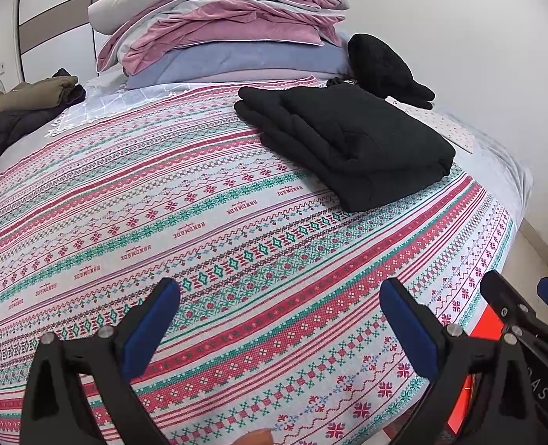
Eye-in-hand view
What's the camera depth reading for the folded black garment at column 351, row 147 in cm? 27.3
Estimate the distance between the camera and the point at column 282, row 283. [cm] 21.2
